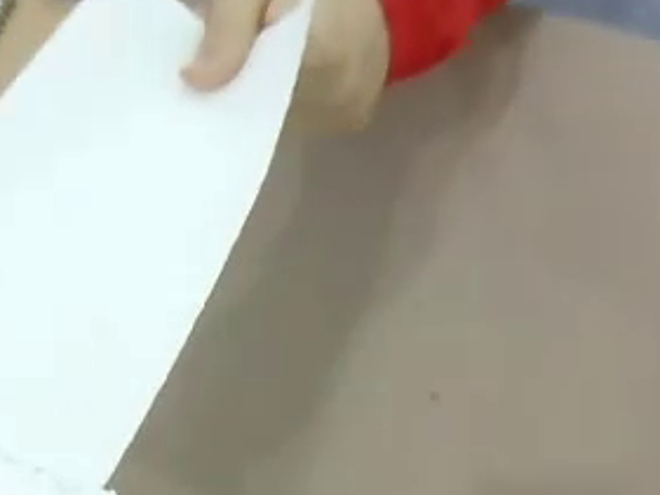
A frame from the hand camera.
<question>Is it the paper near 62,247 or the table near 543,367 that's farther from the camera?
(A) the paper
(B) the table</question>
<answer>B</answer>
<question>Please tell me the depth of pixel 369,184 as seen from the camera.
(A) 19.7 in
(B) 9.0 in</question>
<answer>A</answer>
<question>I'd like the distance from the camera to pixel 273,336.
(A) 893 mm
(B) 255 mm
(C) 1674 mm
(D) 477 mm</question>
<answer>D</answer>
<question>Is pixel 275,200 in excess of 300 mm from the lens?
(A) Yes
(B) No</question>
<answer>A</answer>
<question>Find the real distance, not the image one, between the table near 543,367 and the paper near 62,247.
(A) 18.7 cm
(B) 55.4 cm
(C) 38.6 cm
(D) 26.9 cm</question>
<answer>D</answer>
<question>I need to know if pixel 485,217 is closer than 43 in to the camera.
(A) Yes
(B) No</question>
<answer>A</answer>
